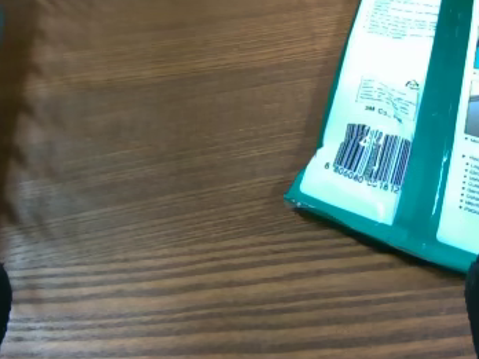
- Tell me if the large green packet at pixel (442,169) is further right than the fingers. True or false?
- true
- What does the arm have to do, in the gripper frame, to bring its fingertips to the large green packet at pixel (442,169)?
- 10.3 cm right, 5.0 cm down, 12.3 cm forward
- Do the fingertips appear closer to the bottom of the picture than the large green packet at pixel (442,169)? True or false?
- true
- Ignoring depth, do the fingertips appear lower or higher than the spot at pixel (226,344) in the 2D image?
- higher
